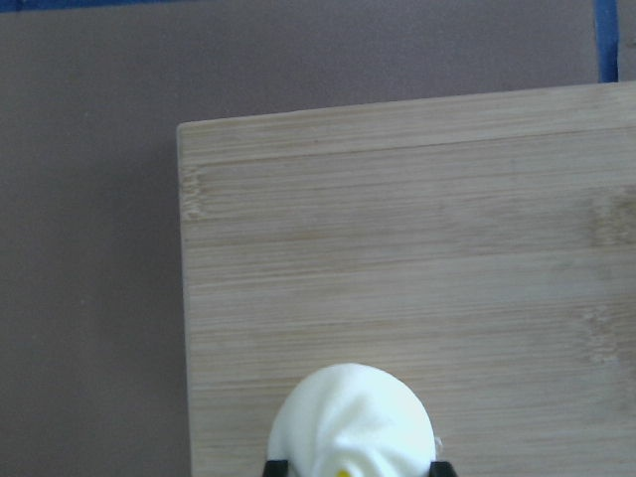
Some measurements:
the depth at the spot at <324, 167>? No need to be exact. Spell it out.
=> seven inches
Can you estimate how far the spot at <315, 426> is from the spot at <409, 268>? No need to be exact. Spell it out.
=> three inches
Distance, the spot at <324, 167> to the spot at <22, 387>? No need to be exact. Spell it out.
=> seven inches
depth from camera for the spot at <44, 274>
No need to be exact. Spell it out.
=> eight inches
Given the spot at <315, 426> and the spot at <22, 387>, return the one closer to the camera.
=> the spot at <315, 426>
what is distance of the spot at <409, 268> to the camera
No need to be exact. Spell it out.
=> seven inches
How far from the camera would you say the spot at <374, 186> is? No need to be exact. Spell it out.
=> seven inches
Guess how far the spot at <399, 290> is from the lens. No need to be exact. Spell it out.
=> seven inches
